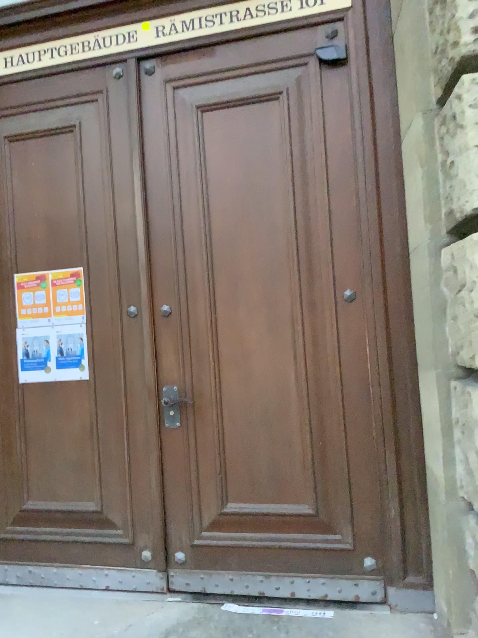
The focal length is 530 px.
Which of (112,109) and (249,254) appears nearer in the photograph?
(249,254)

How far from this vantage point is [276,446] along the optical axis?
103 inches

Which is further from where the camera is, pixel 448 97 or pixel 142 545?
pixel 142 545

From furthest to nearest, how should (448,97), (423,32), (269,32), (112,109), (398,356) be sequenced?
(112,109), (269,32), (398,356), (423,32), (448,97)

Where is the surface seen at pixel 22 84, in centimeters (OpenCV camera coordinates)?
(-121, -128, 297)

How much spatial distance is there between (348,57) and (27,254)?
6.48 feet

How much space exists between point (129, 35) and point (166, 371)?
179 cm

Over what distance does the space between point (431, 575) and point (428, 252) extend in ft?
4.74

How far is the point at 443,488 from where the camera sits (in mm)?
2051

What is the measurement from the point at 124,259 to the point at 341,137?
4.14 ft

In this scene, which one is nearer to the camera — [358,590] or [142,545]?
[358,590]

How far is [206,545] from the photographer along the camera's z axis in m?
2.68

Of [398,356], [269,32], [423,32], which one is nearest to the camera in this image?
[423,32]

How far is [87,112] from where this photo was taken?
2881 mm

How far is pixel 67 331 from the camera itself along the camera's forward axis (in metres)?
2.89

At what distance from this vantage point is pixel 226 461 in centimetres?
267

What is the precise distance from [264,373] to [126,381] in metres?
0.74

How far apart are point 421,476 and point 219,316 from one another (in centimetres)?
122

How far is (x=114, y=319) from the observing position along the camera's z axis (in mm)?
2814

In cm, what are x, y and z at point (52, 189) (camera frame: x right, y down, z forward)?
(-103, -68, 293)

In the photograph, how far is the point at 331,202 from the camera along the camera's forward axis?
2.57 m

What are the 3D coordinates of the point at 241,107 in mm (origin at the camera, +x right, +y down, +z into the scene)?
(18, -1039, 2684)

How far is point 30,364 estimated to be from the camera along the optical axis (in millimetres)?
2924
